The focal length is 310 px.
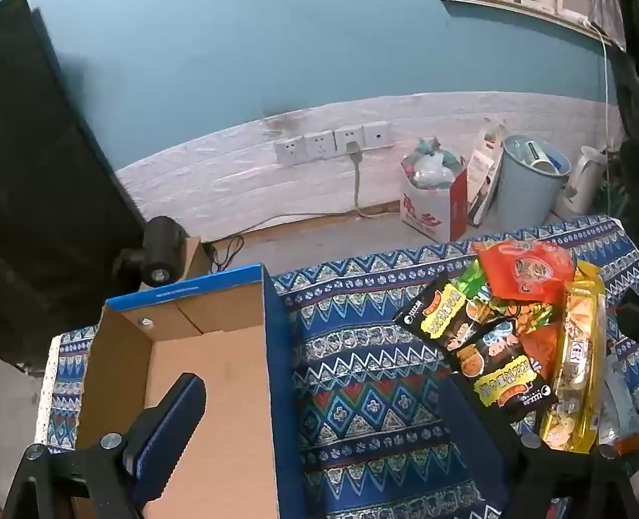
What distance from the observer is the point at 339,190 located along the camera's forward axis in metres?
0.984

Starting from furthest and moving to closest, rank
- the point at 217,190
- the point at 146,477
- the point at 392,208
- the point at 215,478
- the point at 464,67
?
the point at 392,208 → the point at 217,190 → the point at 464,67 → the point at 215,478 → the point at 146,477

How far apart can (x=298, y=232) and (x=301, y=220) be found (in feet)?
0.140

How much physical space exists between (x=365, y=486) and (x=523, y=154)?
94.5 centimetres

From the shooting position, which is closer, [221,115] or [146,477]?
[146,477]

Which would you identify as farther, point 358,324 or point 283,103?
point 283,103

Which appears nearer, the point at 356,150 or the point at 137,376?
the point at 137,376

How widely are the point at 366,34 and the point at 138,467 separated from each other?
2.824 ft

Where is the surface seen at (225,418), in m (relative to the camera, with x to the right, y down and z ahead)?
(-0.112, 0.186, 0.321)

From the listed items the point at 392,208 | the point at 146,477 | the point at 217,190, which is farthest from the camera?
the point at 392,208

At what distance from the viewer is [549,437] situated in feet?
0.678

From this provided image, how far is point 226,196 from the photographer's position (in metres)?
0.939

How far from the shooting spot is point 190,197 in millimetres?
918

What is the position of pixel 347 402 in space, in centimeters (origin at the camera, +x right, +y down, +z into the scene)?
(3.0, 14.9, 30.0)

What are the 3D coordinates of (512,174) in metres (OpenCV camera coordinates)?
(0.573, -0.269, 0.777)

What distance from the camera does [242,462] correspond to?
0.284m

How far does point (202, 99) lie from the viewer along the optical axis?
2.303 feet

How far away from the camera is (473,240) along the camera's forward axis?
422mm

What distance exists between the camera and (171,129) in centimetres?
74.5

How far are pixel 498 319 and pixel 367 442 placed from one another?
192 millimetres

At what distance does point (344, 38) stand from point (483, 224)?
72.4 centimetres

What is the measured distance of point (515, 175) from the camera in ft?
2.511

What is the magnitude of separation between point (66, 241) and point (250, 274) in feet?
1.927
